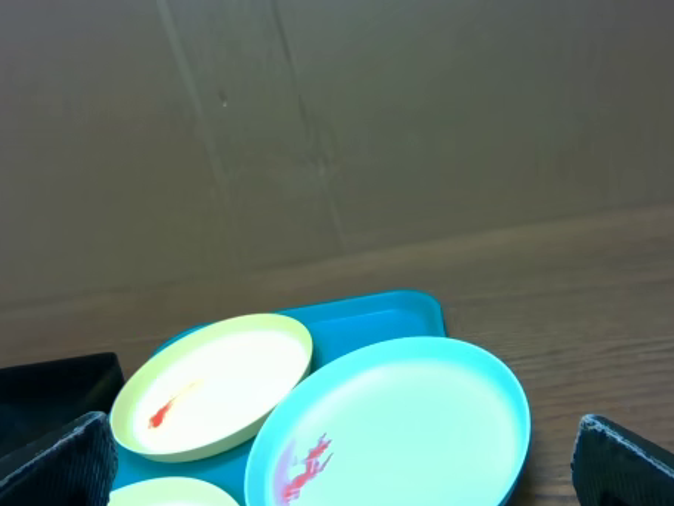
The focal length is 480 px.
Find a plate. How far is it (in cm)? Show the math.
Location: (390, 449)
Opposite edges: (257, 434), (529, 434)
Apparent span = 529 − 257 = 272 px
Physical span ≈ 18.3 cm
Depth = focal length × physical span / apparent span = 480 × 18.3 / 272 = 32.3 cm
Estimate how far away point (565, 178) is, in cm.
56.3
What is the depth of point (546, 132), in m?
0.546
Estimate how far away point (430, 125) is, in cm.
56.8
